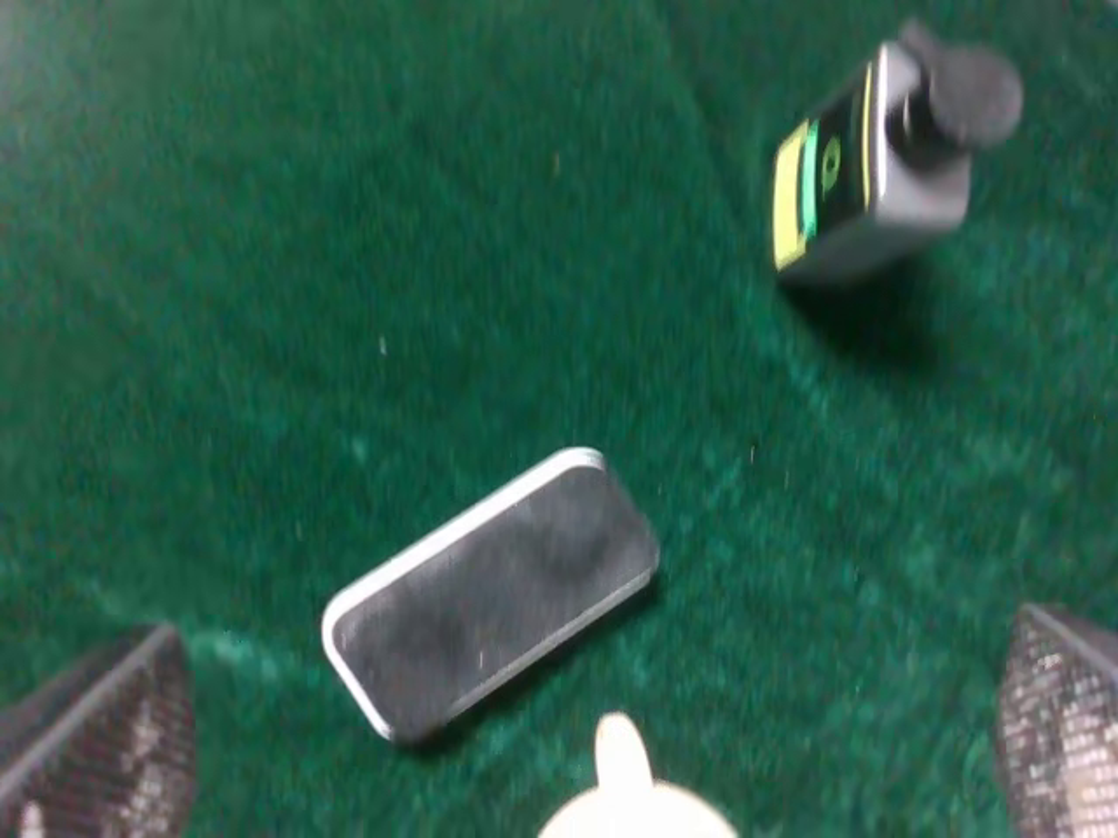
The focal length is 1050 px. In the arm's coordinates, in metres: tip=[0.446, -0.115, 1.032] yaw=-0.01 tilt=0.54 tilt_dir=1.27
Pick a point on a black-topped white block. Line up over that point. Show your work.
Black-topped white block: pixel (489, 594)
Going straight down, the gripper lands at: (442, 598)
Offset right in the picture ≈ 0.018 m
Offset up in the picture ≈ 0.000 m
Picture right, in the arm's axes = (cos(yaw), sin(yaw)) = (cos(-0.01), sin(-0.01)) = (1.000, -0.010)
Picture up, in the arm's axes = (-sin(yaw), cos(yaw)) = (0.010, 1.000)
Move = offset right × picture right + offset up × picture up = 0.018 × (1.000, -0.010) + 0.000 × (0.010, 1.000) = (0.018, 0.000) m
New position = tip + move = (0.446, -0.115) + (0.018, 0.000) = (0.464, -0.115) m
Distance to move = √(0.018² + 0.000²) = 0.018 m
Lined up before the move (within 0.02 m)? 0.018 < 0.02, so yes
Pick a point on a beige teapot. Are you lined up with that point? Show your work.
Beige teapot: pixel (619, 796)
Going straight down, the gripper lands at: (442, 598)
Offset right in the picture ≈ 0.063 m
Offset up in the picture ≈ -0.070 m
Picture right, in the arm's axes = (cos(yaw), sin(yaw)) = (cos(-0.01), sin(-0.01)) = (1.000, -0.010)
Picture up, in the arm's axes = (-sin(yaw), cos(yaw)) = (0.010, 1.000)
Move = offset right × picture right + offset up × picture up = 0.063 × (1.000, -0.010) + (-0.070) × (0.010, 1.000) = (0.062, -0.071) m
New position = tip + move = (0.446, -0.115) + (0.062, -0.071) = (0.508, -0.186) m
Distance to move = √(0.062² + (-0.071)²) = 0.094 m
Lined up (within 0.02 m)? 0.094 ≥ 0.02, so no
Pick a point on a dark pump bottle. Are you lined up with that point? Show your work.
Dark pump bottle: pixel (872, 164)
Going straight down, the gripper lands at: (442, 598)
Offset right in the picture ≈ 0.148 m
Offset up in the picture ≈ 0.150 m
Picture right, in the arm's axes = (cos(yaw), sin(yaw)) = (cos(-0.01), sin(-0.01)) = (1.000, -0.010)
Picture up, in the arm's axes = (-sin(yaw), cos(yaw)) = (0.010, 1.000)
Move = offset right × picture right + offset up × picture up = 0.148 × (1.000, -0.010) + 0.150 × (0.010, 1.000) = (0.149, 0.149) m
New position = tip + move = (0.446, -0.115) + (0.149, 0.149) = (0.595, 0.034) m
Distance to move = √(0.149² + 0.149²) = 0.211 m
Lined up (within 0.02 m)? 0.211 ≥ 0.02, so no
